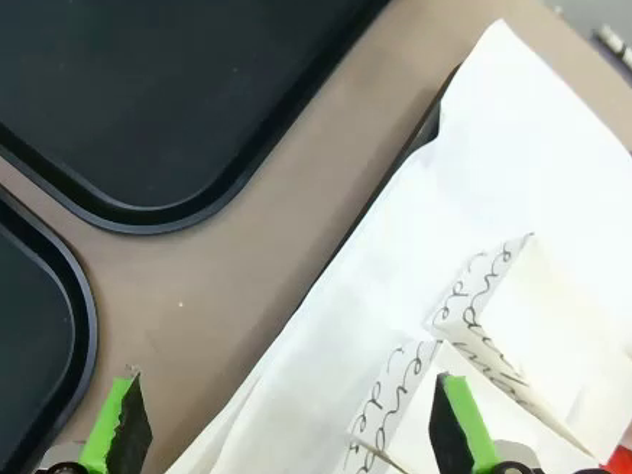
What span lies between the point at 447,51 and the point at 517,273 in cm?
14.8

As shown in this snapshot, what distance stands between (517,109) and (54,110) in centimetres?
24.3

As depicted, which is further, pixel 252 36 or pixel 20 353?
pixel 252 36

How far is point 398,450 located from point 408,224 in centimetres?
10.1

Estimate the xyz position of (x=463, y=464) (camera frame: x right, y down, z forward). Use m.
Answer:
(0.034, 0.051, 0.109)

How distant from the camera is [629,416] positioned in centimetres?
22.0

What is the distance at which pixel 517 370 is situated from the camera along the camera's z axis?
0.22 metres

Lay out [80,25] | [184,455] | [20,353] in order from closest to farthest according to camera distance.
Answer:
[184,455] → [20,353] → [80,25]

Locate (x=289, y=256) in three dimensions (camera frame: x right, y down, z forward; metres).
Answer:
(-0.013, 0.010, 0.256)

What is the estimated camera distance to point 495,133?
0.842ft

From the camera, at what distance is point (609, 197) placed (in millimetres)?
265

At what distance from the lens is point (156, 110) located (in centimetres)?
25.2

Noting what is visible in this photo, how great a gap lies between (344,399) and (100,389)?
11.6 cm

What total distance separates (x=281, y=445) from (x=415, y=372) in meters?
0.07

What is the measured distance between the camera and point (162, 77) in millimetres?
256

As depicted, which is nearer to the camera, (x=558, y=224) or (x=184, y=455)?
(x=184, y=455)

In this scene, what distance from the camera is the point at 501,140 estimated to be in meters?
0.26

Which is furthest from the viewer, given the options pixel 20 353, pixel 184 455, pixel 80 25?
pixel 80 25

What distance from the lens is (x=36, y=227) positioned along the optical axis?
23.1 cm

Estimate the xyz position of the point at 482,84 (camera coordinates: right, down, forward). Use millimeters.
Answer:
(88, -79, 257)

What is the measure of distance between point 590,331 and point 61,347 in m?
0.26

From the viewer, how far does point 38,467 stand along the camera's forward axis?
21.1cm

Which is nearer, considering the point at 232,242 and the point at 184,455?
the point at 184,455
